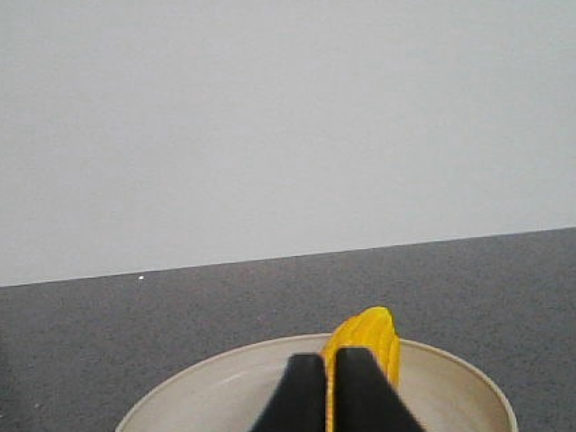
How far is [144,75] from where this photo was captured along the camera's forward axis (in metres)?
0.644

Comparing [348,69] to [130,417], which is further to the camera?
[348,69]

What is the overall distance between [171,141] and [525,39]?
14.16 inches

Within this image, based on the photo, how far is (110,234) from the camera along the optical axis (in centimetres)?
68.2

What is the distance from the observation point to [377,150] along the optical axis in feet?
2.196

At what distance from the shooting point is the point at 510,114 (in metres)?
0.665

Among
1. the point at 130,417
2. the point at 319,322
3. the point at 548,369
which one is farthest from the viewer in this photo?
the point at 319,322

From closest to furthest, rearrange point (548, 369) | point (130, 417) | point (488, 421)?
1. point (488, 421)
2. point (130, 417)
3. point (548, 369)

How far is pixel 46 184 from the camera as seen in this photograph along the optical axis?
26.32 inches

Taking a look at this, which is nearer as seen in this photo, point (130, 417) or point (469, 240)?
point (130, 417)

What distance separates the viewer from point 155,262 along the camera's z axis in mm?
687

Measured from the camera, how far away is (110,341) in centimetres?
52.3

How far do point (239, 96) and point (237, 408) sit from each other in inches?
13.76

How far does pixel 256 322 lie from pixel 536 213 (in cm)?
33.9

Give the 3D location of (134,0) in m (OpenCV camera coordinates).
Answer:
(-0.140, -0.198, 0.628)

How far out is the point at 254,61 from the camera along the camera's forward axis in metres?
0.645

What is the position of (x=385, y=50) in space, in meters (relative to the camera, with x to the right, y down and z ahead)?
(0.094, -0.160, 0.647)

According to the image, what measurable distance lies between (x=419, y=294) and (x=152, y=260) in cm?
28.4

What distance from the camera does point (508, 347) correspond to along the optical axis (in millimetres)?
442

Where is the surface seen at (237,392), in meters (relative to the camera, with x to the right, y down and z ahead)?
(-0.030, 0.105, 0.399)

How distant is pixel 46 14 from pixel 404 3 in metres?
0.330

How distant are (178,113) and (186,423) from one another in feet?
1.172
